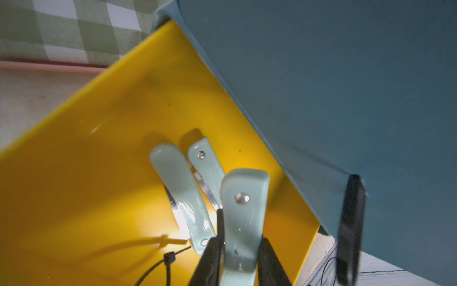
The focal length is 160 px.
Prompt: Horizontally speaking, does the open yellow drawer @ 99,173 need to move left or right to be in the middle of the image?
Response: Right.

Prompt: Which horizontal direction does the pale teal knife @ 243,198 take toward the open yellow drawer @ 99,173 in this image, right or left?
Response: Left.

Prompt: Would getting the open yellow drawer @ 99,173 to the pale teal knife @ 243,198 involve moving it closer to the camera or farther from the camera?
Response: Closer.

